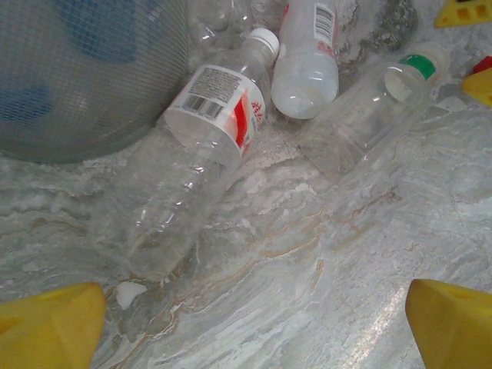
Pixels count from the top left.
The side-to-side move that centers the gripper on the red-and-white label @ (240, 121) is 10 mm left.
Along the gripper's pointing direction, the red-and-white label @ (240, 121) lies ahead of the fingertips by 150 mm.
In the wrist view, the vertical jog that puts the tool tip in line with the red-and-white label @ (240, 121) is 18 mm up.
